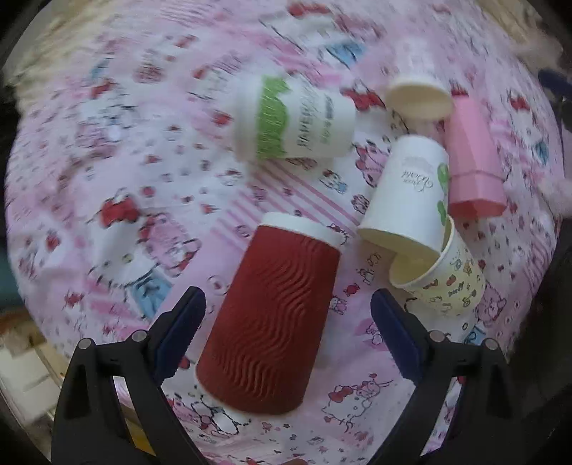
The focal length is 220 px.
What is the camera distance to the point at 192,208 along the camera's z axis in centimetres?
18.2

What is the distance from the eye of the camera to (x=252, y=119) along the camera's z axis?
12.3 centimetres

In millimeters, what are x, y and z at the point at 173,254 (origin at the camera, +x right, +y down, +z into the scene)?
(-101, 22, 177)

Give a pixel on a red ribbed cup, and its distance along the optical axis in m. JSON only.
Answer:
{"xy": [275, 322], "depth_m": 0.114}

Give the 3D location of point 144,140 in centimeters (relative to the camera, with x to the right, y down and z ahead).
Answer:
(-14.7, -9.1, 17.8)

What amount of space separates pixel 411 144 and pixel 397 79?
0.069 metres

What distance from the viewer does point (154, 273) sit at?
173 millimetres

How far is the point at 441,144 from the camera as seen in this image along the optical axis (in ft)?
0.597

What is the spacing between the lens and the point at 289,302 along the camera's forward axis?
4.61 inches

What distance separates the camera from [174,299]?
0.173 meters

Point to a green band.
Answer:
[271,121]

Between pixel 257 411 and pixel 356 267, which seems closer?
pixel 257 411

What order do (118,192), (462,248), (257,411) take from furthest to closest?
(118,192), (462,248), (257,411)

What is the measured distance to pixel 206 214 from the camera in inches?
7.12

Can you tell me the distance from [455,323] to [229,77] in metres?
0.337

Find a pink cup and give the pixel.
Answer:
[472,165]

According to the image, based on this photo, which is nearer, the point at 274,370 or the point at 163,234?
the point at 274,370

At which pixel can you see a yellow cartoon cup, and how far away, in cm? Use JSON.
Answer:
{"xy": [447, 279], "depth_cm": 11.9}

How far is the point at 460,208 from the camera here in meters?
0.155

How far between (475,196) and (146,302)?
11.97 inches
